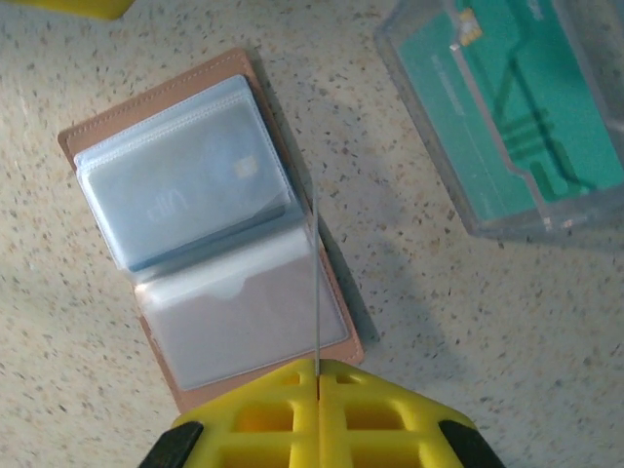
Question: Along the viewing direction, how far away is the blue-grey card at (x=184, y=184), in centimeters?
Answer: The camera is 17.8 centimeters from the blue-grey card at (x=184, y=184).

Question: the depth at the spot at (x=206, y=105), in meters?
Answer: Close to 0.173 meters.

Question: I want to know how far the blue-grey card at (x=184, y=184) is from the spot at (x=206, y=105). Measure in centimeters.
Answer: About 3.7 centimeters, straight-line.

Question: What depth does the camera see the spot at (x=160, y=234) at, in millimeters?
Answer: Looks like 182 millimeters.

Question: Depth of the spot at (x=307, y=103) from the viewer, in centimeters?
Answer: Estimated at 18.0 centimeters.

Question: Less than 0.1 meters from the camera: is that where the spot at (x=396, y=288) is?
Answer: no

